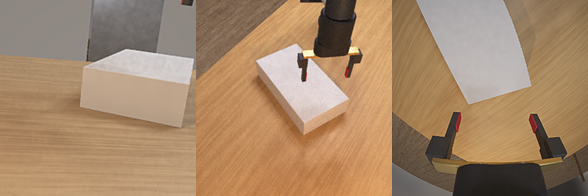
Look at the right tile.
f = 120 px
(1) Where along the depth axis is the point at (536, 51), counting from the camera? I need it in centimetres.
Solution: 25.6
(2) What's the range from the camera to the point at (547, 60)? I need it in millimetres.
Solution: 265
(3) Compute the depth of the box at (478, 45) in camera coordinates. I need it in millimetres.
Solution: 201
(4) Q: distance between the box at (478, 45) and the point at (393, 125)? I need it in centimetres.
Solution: 216.1
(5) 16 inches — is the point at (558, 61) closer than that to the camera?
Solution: Yes
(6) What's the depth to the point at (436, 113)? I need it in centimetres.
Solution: 36.6
